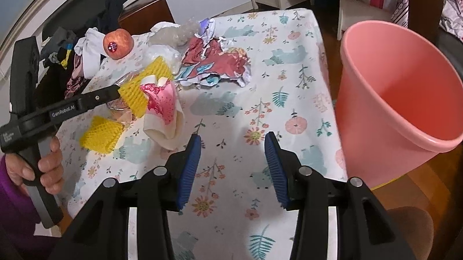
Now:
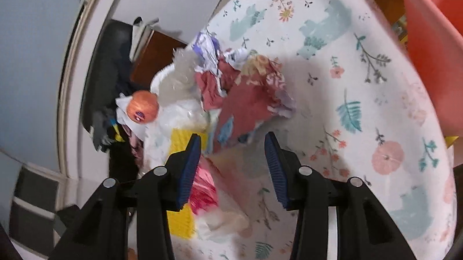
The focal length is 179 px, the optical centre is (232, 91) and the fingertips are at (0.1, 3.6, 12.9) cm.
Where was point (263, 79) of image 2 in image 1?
[239, 59]
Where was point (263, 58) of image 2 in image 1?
[243, 51]
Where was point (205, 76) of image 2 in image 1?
[197, 42]
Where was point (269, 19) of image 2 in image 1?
[256, 38]
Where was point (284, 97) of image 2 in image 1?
[245, 75]
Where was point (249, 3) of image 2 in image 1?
[250, 23]
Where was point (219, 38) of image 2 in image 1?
[216, 30]
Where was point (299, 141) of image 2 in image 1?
[241, 101]
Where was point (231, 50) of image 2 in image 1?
[224, 38]
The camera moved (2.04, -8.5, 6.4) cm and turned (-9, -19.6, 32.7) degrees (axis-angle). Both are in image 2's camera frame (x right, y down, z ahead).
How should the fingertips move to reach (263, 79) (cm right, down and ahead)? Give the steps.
Same point in image 1: (239, 59)
Lens distortion: small
With the camera's turn undone = (239, 59) rotated by (9, 19.6, -32.7) degrees = (272, 11)
Disparity in y = 11 - 79 = -68 px
Pixels from centre = 11 - 91 = -80 px
Depth = (focal length × move down - pixels from centre × move ahead) / disparity = (179 × (-8.5) - (-80) × 6.4) / (-68) = (-1521.5 - (-512)) / (-68) = -1009.5 / (-68) = 14.8 cm
Right of the camera = (x - centre x) × depth / focal length = (263 - 232) × 14.8 / 179 = 2.6 cm
Down from the camera = (y - centre y) × depth / focal length = (79 - 91) × 14.8 / 179 = -1.0 cm
Offset = (right, down, depth) - fingertips = (2.6, -1.0, 14.8) - (0.1, 3.6, 12.9) = (2.5, -4.6, 1.9) cm
Between the fingers? no
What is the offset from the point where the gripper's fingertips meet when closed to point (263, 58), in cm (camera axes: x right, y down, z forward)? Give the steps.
Same point in image 1: (243, 51)
Lens distortion: small
With the camera's turn undone = (243, 51) rotated by (9, 19.6, -32.7) degrees = (271, 0)
Disparity in y = 0 - 58 = -58 px
Pixels from centre = 0 - 91 = -91 px
Depth = (focal length × move down - pixels from centre × move ahead) / disparity = (179 × (-8.5) - (-91) × 6.4) / (-58) = (-1521.5 - (-582.4)) / (-58) = -939.1 / (-58) = 16.2 cm
Right of the camera = (x - centre x) × depth / focal length = (263 - 232) × 16.2 / 179 = 2.8 cm
Down from the camera = (y - centre y) × depth / focal length = (58 - 91) × 16.2 / 179 = -3.0 cm
Offset = (right, down, depth) - fingertips = (2.8, -3.0, 16.2) - (0.1, 3.6, 12.9) = (2.7, -6.6, 3.3) cm
Between the fingers? no
